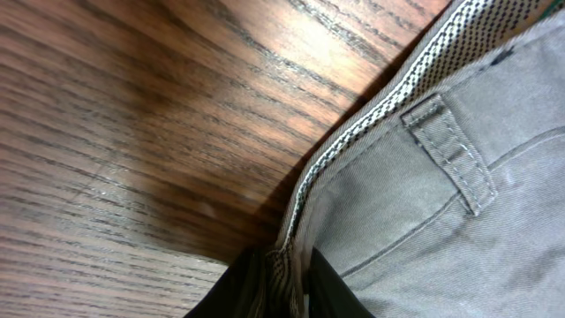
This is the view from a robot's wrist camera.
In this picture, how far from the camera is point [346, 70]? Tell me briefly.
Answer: Point [346, 70] lies at roughly 3.0 inches from the camera.
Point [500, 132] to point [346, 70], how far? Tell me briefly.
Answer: The vector from point [500, 132] to point [346, 70] has a length of 2.5 inches.
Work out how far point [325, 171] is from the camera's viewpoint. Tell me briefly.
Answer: From the viewpoint of this photo, point [325, 171] is 3.4 inches away.
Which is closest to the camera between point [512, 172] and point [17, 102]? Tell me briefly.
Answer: Of point [512, 172] and point [17, 102], the lower depth value goes to point [17, 102].
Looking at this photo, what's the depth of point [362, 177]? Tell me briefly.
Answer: From the lens, point [362, 177] is about 3.7 inches away.
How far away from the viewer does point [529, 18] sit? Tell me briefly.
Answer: From where the picture was taken, point [529, 18] is about 3.1 inches away.
